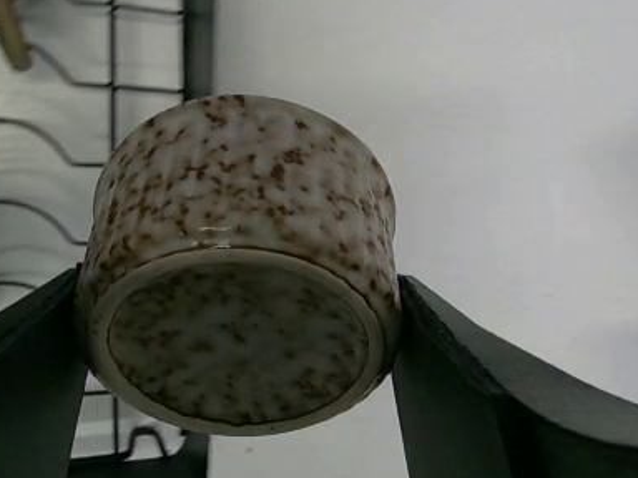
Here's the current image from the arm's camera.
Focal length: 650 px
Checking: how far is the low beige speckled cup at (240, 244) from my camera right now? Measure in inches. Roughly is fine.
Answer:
Approximately 4 inches
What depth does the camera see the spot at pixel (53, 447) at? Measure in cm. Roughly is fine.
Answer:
Approximately 11 centimetres
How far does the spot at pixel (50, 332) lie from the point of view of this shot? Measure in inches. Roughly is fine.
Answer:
Approximately 4 inches
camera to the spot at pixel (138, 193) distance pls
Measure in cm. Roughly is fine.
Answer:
Approximately 12 centimetres
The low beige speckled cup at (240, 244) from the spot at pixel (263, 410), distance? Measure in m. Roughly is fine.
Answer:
Approximately 0.05 metres
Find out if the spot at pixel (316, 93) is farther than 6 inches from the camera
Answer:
Yes
